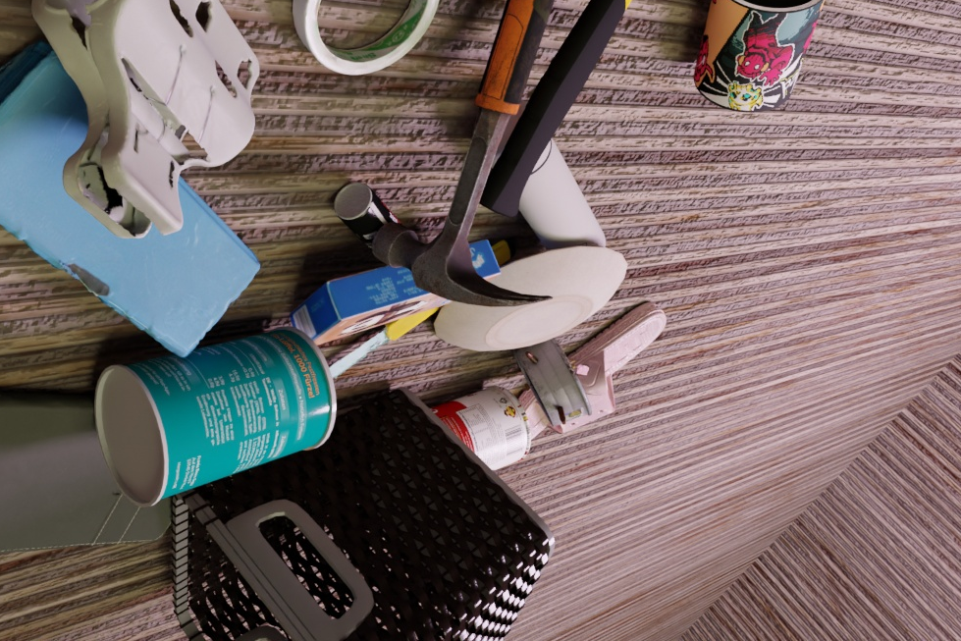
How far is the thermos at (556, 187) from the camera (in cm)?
75.1
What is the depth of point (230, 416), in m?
0.614
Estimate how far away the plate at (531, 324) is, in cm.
84.3
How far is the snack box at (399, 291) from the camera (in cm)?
72.1
